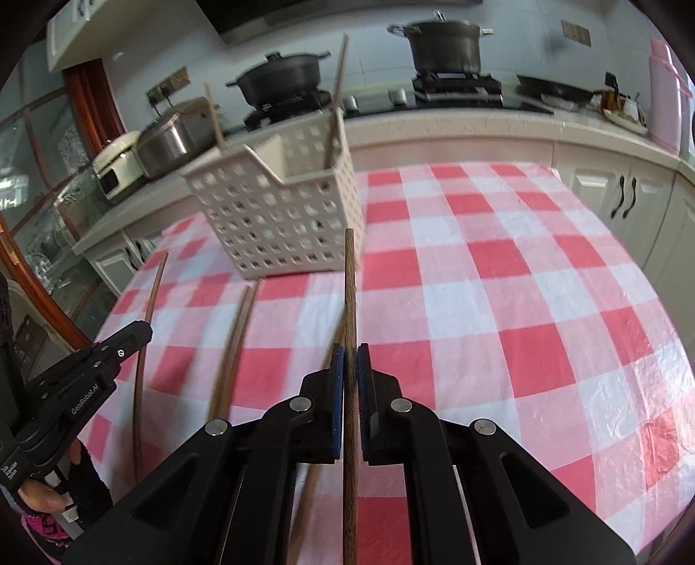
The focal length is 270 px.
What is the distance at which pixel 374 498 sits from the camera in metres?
0.124

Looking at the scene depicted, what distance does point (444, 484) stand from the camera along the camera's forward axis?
46mm

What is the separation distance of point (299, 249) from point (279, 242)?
0.79 inches

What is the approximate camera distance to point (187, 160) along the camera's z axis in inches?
26.37

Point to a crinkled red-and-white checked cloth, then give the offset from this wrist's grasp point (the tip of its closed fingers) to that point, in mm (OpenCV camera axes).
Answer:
[499,304], offset (127, -22, 74)

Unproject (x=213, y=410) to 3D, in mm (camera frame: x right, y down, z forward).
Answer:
(-115, 103, 188)

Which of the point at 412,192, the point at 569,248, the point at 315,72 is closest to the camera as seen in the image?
the point at 569,248

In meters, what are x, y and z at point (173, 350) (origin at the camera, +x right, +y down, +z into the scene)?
(-0.196, 0.070, 0.247)

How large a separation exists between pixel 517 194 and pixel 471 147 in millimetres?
143

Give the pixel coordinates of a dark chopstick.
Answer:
[349, 304]

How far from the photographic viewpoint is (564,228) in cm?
24.8

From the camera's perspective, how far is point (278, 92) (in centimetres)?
52.9

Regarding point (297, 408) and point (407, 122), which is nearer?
point (297, 408)

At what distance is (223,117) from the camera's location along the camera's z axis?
855mm

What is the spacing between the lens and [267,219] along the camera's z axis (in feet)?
0.770

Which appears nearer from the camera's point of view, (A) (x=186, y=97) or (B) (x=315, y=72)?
(B) (x=315, y=72)

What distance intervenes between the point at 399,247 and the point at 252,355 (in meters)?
0.185

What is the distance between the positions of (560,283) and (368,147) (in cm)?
36.7

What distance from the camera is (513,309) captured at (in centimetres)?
19.6
